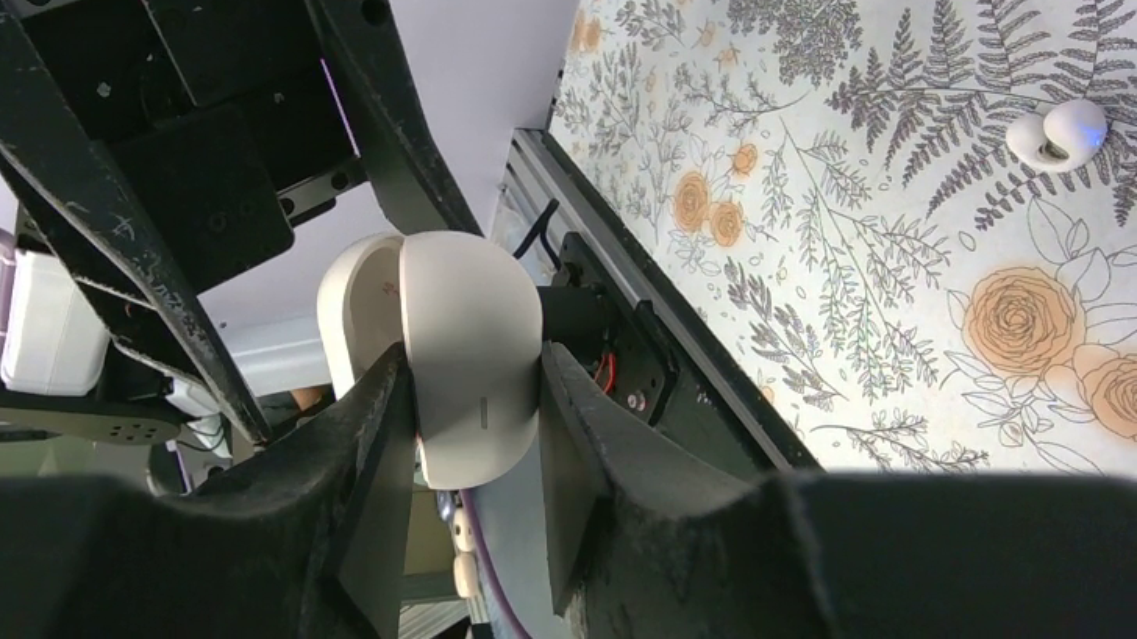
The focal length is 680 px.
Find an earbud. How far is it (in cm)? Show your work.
Pixel: (1056, 142)
Endpoints: (1050, 112), (1068, 171)
Span in pixels = sqrt((1068 - 1050)**2 + (171 - 112)**2) = 62 px
True span ~ 2.1 cm
Depth = focal length * true span / span in pixels = 680 * 2.1 / 62 = 23.0 cm
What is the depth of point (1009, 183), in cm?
24.7
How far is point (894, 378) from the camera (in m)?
0.291
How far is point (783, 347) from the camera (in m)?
0.356
